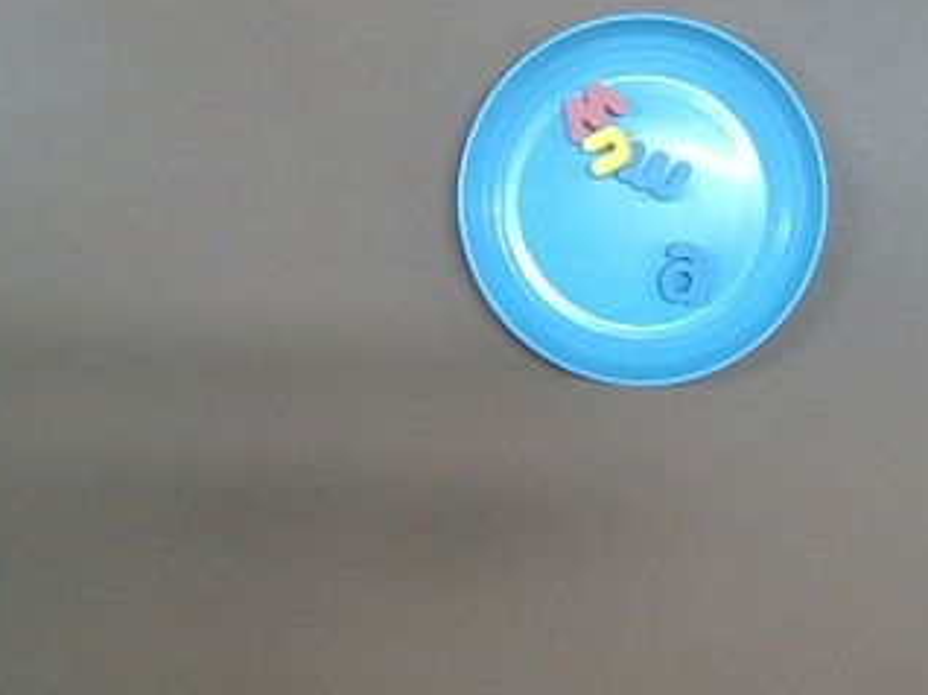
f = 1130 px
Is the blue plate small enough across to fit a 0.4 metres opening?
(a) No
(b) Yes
(b) Yes
